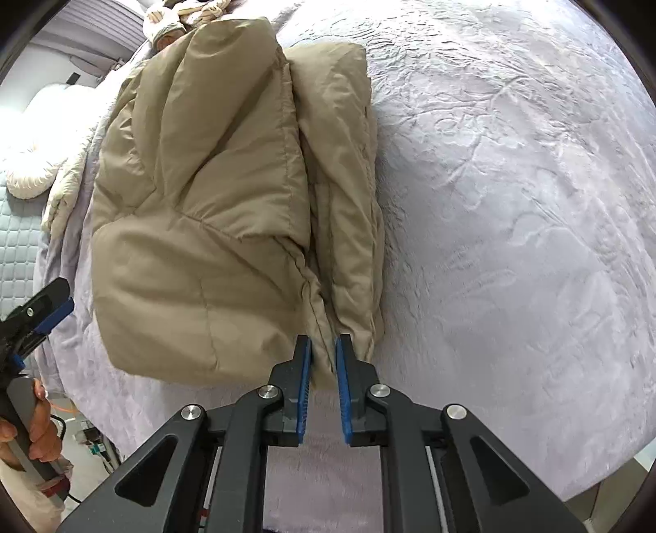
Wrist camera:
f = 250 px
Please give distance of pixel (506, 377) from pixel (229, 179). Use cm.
22.2cm

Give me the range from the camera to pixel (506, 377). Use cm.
13.4cm

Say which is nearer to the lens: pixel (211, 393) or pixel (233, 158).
Pixel (233, 158)

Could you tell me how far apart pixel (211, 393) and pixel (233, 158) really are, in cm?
21.7cm

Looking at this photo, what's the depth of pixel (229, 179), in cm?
12.7cm

